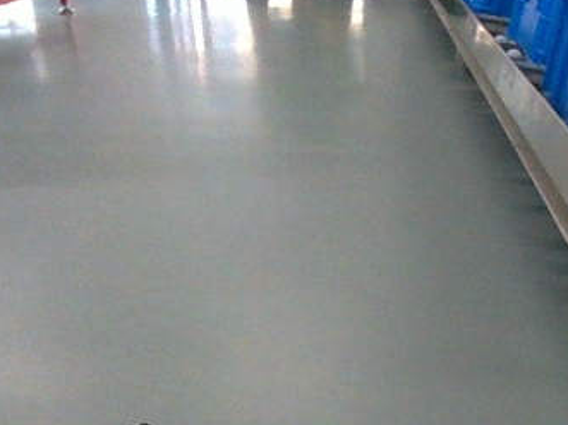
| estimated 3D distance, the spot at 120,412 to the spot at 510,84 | 79.7 centimetres. |
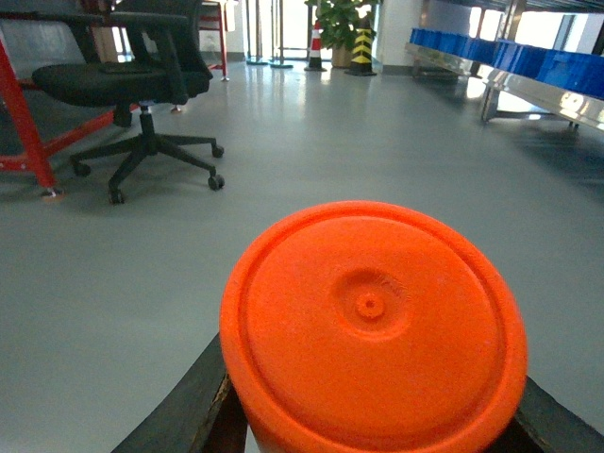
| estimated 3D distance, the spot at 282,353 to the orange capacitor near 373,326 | 1.6 centimetres. |
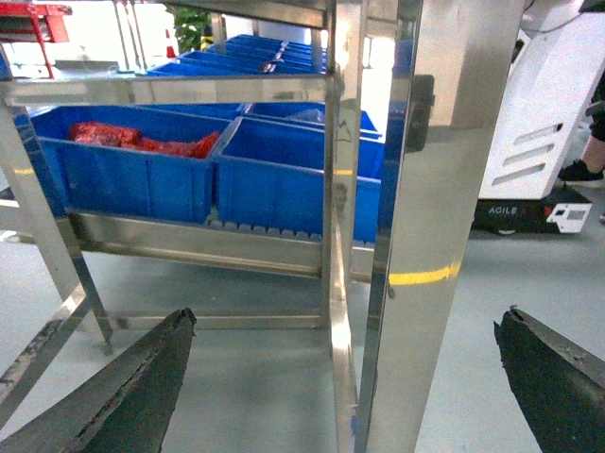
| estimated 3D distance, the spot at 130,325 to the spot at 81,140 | 50.9 centimetres. |
